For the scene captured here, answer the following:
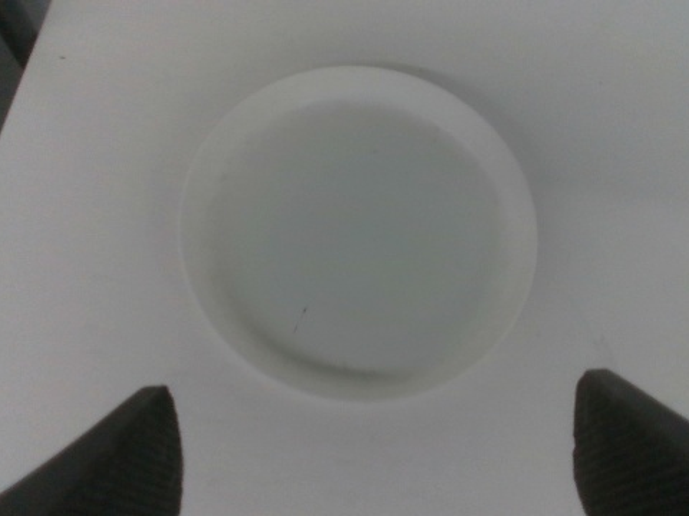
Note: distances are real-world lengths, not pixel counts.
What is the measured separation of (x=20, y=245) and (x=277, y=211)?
131 mm

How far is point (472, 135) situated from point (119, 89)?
202 millimetres

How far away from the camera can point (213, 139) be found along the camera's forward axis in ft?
1.14

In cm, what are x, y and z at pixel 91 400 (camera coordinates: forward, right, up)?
(31.4, -12.0, -6.8)

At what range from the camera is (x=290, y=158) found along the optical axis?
36.3cm

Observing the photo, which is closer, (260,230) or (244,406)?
(244,406)

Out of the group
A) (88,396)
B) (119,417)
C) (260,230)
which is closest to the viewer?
(119,417)

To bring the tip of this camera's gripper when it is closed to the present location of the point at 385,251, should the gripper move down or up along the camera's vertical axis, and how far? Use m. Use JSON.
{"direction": "up", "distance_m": 0.033}

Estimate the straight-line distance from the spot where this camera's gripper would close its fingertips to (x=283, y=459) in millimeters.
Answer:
206

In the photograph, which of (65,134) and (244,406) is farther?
(65,134)

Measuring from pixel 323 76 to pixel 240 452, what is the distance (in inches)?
8.04

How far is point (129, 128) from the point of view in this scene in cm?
36.7

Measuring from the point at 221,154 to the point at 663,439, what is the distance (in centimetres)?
29.6

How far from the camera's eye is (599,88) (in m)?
0.40

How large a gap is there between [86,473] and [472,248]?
0.941 feet

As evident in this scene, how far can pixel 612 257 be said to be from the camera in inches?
14.09

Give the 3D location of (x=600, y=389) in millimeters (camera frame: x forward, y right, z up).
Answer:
(104, 42, -21)

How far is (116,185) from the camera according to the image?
1.162 feet

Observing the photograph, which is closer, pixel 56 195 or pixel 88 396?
pixel 88 396

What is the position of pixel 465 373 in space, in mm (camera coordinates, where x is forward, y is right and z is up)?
(318, 60, -57)

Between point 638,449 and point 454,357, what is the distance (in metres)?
0.24

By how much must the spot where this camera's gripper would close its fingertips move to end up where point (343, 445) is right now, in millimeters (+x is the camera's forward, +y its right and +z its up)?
(195, -8, -61)

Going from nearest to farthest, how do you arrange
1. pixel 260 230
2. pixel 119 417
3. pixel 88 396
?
pixel 119 417 → pixel 88 396 → pixel 260 230

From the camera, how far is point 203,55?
0.39 metres

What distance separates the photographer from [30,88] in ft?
1.22

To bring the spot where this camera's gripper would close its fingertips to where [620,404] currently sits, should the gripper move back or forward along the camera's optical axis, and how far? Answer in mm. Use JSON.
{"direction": "back", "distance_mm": 21}

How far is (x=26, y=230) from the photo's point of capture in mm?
342
